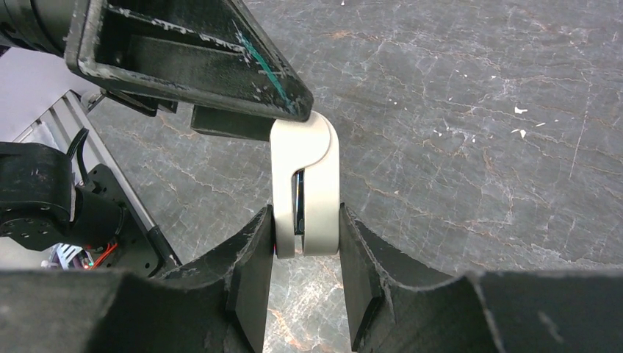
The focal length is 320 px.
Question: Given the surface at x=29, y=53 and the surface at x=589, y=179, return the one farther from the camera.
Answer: The surface at x=29, y=53

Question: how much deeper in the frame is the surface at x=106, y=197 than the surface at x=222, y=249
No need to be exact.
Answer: 13 inches

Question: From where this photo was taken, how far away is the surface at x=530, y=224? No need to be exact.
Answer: 10 inches

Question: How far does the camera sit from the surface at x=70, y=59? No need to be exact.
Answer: 4 inches

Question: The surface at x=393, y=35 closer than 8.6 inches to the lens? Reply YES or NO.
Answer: NO

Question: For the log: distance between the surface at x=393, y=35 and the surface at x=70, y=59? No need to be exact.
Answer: 14 inches

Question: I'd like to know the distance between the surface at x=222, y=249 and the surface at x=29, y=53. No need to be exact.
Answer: 24 inches

